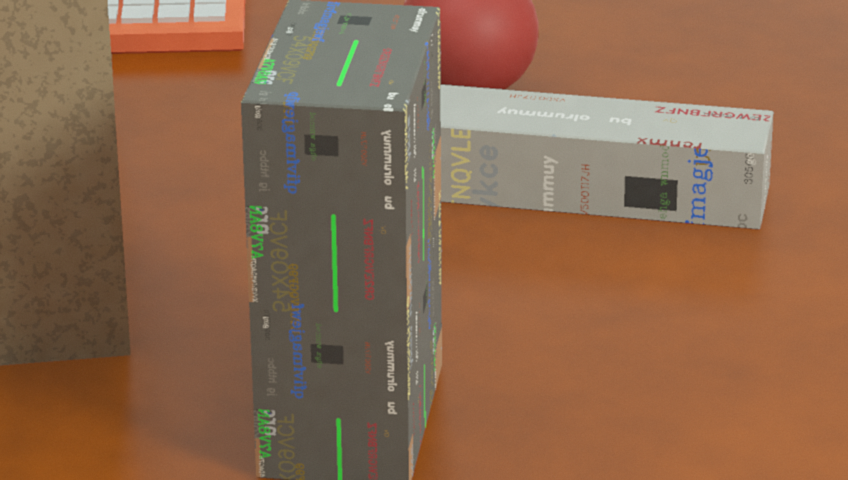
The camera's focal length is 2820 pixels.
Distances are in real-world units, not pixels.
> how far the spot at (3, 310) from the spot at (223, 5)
0.4 meters
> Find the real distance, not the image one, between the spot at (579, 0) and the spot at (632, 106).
0.2 meters
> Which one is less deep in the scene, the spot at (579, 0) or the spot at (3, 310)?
The spot at (3, 310)
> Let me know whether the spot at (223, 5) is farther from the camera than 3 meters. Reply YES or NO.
NO
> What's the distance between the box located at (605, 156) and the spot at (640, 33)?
0.2 meters
